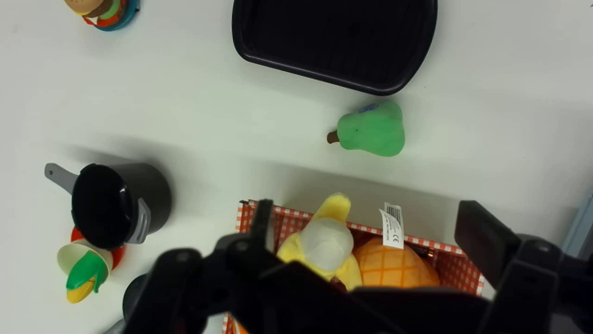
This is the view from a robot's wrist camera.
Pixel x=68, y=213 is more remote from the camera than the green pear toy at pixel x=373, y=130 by 17.1 cm.
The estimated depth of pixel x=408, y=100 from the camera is 42.9 cm.
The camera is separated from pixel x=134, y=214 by 43.0 cm.
